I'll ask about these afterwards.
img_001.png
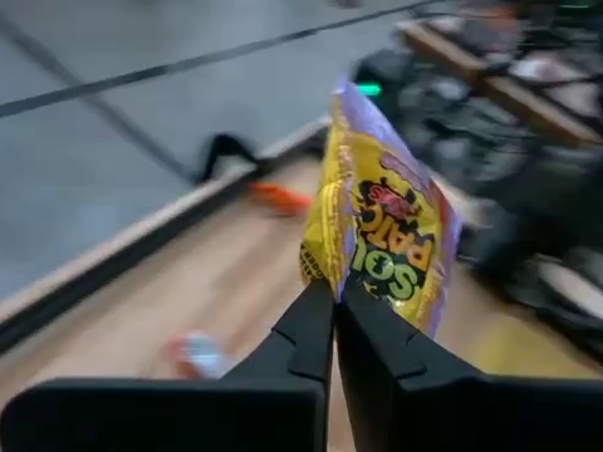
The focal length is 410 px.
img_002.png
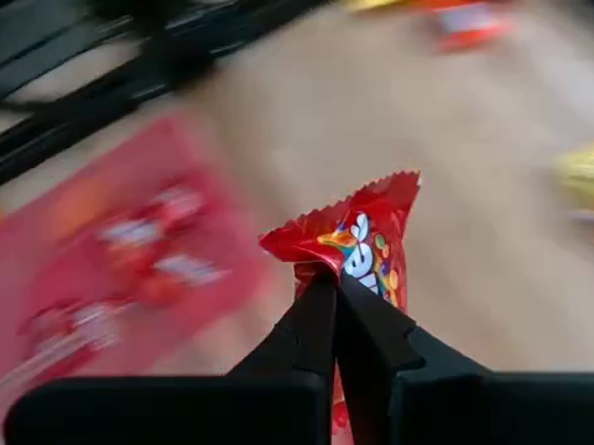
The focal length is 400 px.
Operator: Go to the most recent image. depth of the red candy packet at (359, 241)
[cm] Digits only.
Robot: 12.1
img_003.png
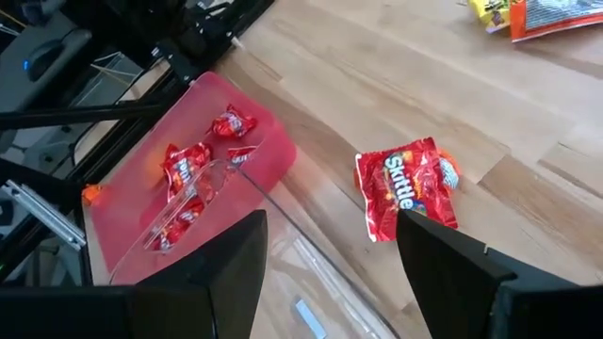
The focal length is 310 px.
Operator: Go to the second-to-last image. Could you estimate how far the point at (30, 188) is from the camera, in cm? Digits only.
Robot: 49.7
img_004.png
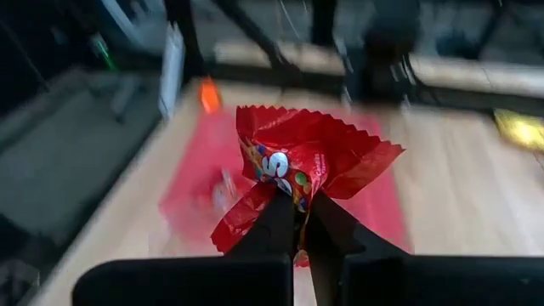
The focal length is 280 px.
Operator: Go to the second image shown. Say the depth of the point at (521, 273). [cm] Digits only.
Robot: 28.7
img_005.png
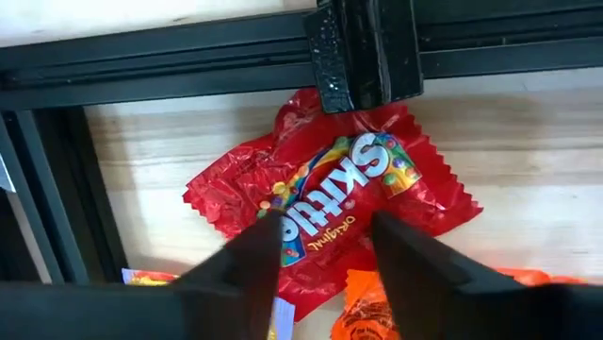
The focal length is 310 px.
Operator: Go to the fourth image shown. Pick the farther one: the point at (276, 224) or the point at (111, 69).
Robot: point at (111, 69)
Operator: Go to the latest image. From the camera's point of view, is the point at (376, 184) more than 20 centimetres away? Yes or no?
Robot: no
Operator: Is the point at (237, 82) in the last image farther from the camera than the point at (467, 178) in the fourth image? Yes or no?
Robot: no
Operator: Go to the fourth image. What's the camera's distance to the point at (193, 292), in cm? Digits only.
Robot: 3.6
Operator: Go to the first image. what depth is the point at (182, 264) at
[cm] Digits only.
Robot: 45.5
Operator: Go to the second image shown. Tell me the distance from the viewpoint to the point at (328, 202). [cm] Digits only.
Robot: 36.3
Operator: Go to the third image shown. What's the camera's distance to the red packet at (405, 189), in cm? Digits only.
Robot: 26.1
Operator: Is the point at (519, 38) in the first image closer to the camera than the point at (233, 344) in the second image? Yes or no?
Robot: no
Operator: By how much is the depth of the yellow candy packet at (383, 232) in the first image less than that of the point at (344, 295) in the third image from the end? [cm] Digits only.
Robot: 15.1
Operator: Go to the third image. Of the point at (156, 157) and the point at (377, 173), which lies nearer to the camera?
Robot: point at (377, 173)
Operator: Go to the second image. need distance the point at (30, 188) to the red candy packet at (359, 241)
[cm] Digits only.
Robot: 51.6
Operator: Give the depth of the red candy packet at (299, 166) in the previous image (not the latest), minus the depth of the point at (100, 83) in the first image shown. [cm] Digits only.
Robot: -196.1
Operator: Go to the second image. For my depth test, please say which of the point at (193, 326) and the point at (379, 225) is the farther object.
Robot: point at (193, 326)
